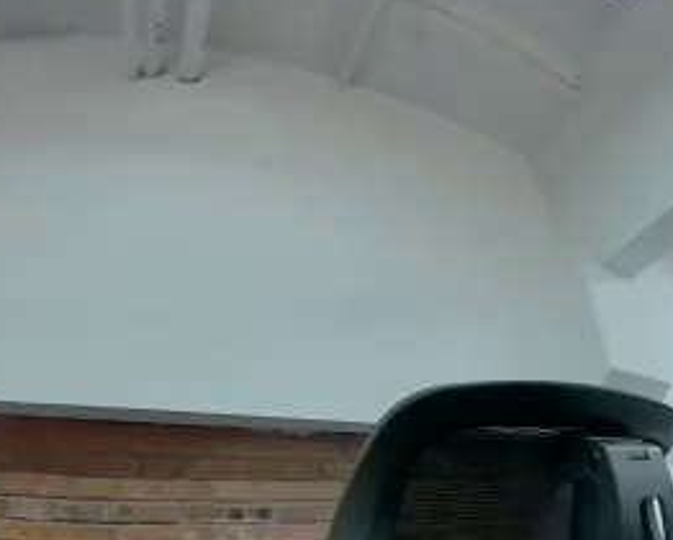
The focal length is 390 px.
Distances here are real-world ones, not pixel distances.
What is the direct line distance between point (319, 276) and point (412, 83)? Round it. Around 4 ft, point to point.
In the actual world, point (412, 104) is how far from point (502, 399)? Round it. Approximately 7 ft.
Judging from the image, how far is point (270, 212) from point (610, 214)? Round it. Approximately 4 ft.
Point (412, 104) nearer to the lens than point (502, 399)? No
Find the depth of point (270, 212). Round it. About 5 ft from the camera.
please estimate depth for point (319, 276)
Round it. It's about 4 ft away.
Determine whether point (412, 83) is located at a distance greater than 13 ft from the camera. No
